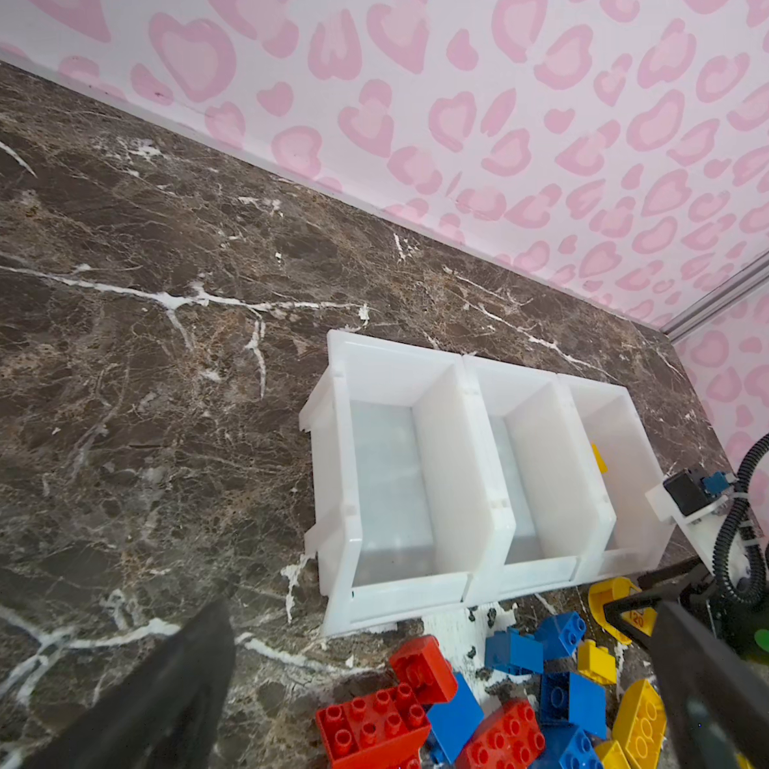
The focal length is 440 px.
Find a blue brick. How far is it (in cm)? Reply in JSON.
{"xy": [560, 634], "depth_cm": 34.6}
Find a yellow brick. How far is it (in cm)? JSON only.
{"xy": [638, 729], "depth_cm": 36.2}
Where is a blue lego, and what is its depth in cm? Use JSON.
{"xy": [573, 697], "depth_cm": 33.1}
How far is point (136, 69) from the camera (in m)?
0.423
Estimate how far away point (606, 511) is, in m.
0.387
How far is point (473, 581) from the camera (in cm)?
32.6
